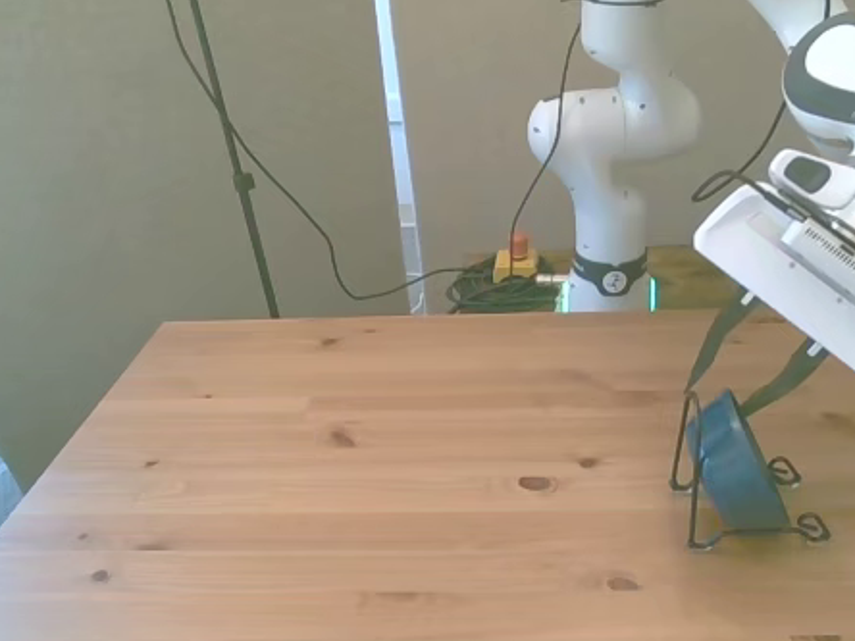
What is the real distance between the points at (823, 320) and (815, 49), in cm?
20.9
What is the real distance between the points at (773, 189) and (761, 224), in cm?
2.9
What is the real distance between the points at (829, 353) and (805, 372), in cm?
2.3
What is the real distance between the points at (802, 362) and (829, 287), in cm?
6.2
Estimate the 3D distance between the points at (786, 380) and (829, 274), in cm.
8.9
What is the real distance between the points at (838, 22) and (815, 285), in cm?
19.8
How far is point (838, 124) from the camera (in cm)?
57.1
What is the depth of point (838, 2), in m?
0.694
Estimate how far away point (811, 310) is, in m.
0.587
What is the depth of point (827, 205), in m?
0.559
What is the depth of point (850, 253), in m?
0.562
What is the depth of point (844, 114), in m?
0.562
